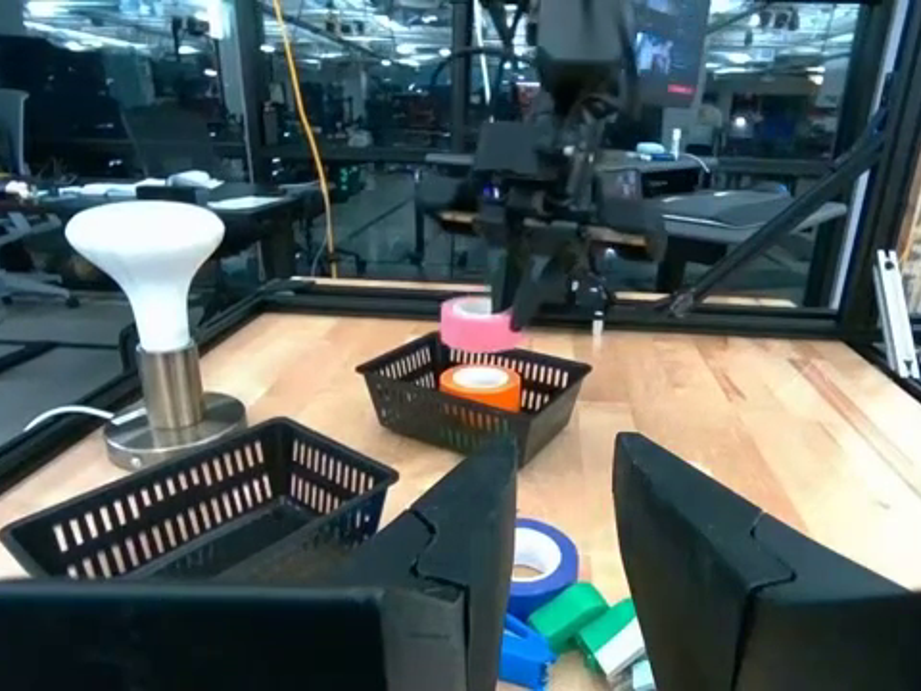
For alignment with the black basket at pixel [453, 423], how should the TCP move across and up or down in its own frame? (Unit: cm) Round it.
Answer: left 5 and down 15
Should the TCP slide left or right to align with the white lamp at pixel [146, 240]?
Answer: left
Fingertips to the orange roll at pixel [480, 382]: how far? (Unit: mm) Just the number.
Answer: 386
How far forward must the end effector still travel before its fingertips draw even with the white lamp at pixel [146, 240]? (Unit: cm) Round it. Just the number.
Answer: 30
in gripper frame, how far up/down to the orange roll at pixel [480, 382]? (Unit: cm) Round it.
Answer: down 14
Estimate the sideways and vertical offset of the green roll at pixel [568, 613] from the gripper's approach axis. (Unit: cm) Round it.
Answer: right 2 and down 16
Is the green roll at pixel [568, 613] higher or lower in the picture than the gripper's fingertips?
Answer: lower
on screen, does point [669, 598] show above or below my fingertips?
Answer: below
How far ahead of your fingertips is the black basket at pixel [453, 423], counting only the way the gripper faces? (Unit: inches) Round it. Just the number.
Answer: 13
